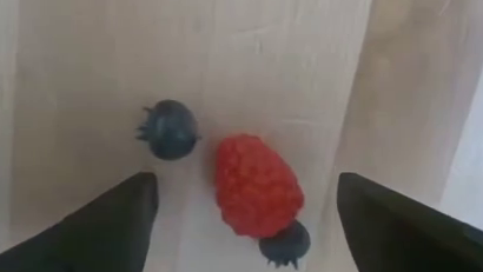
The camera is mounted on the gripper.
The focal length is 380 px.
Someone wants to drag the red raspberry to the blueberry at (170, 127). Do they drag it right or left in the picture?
left
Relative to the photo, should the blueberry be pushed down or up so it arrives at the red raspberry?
down
